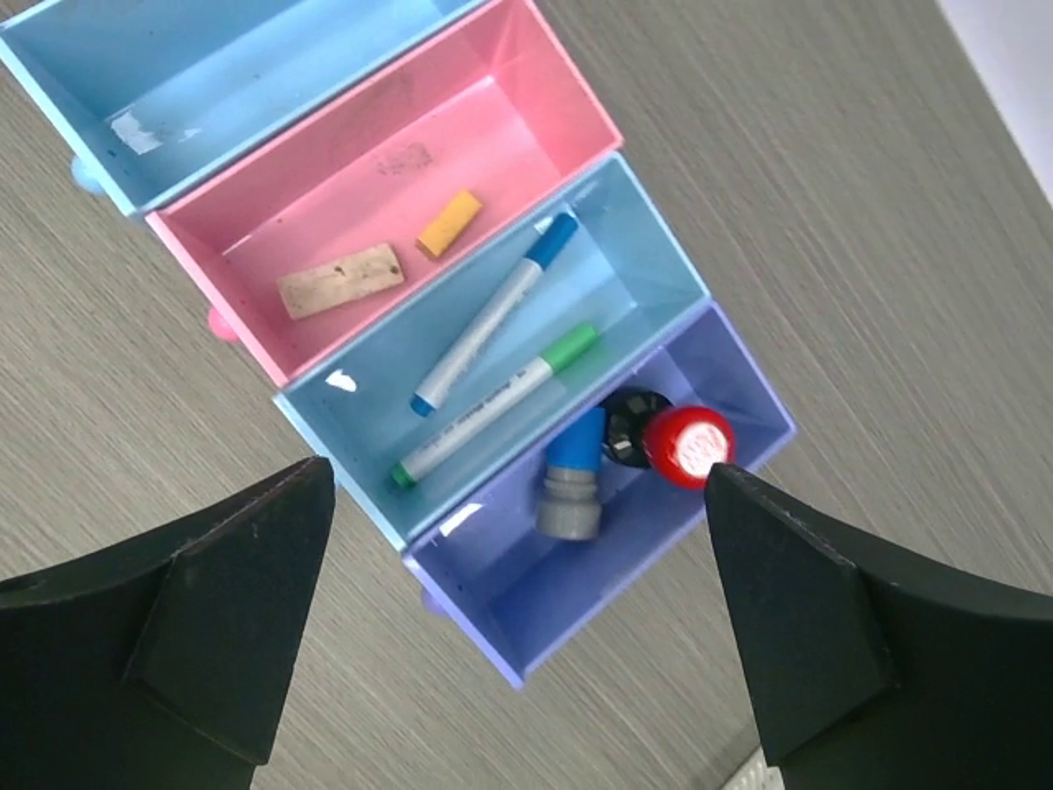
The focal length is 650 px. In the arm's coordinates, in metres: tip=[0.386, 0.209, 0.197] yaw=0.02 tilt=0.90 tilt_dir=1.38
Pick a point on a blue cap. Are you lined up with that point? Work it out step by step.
Blue cap: at (556, 234)
Where the gripper would land, going straight down: (435, 430)
Gap right in the image ~ 0.058 m
Gap up in the image ~ 0.097 m
Image right, in the arm's axes = (cos(yaw), sin(yaw)) = (cos(0.02), sin(0.02)) = (1.000, 0.020)
Image up, in the arm's axes = (-sin(yaw), cos(yaw)) = (-0.020, 1.000)
Move = gap right * image right + gap up * image up = 0.058 * (1.000, 0.020) + 0.097 * (-0.020, 1.000) = (0.056, 0.098) m
Goal = tip + move = (0.386, 0.209) + (0.056, 0.098) = (0.442, 0.307) m
Distance to move = sqrt(0.056**2 + 0.098**2) = 0.113 m
Lined up (within 0.02 m)? 0.113 >= 0.02, so no
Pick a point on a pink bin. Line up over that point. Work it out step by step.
Pink bin: at (487, 111)
Where the gripper would land, going straight down: (435, 430)
Gap right in the image ~ 0.024 m
Gap up in the image ~ 0.158 m
Image right, in the arm's axes = (cos(yaw), sin(yaw)) = (cos(0.02), sin(0.02)) = (1.000, 0.020)
Image up, in the arm's axes = (-sin(yaw), cos(yaw)) = (-0.020, 1.000)
Move = gap right * image right + gap up * image up = 0.024 * (1.000, 0.020) + 0.158 * (-0.020, 1.000) = (0.021, 0.158) m
Goal = tip + move = (0.386, 0.209) + (0.021, 0.158) = (0.407, 0.367) m
Distance to move = sqrt(0.021**2 + 0.158**2) = 0.159 m
Lined up before moving (within 0.02 m)? 0.159 >= 0.02, so no
